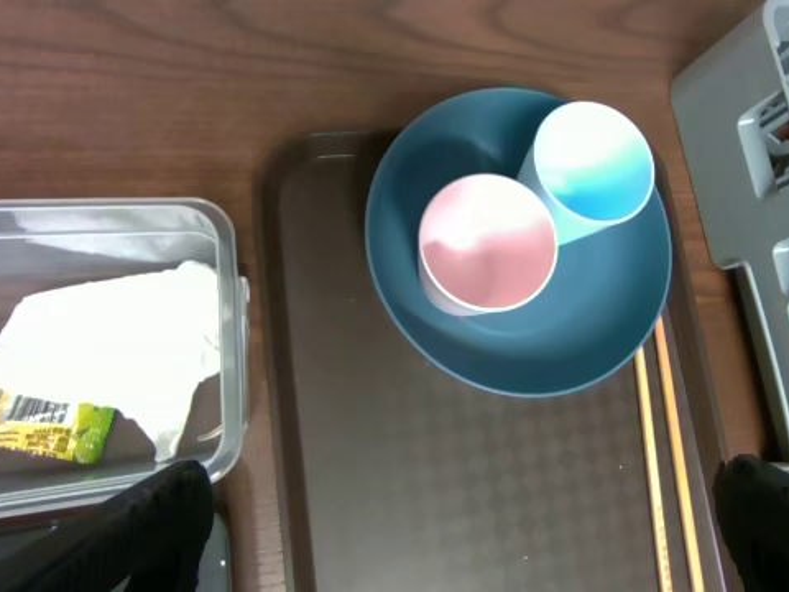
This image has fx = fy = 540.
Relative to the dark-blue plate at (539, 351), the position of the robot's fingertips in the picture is lower.
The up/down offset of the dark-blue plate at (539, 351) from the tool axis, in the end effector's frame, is 12 cm down.
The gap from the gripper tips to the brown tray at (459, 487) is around 26 cm.
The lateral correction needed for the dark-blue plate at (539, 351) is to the right.
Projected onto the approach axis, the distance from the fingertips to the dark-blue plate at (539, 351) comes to 24 cm.
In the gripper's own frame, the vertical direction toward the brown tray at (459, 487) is down.
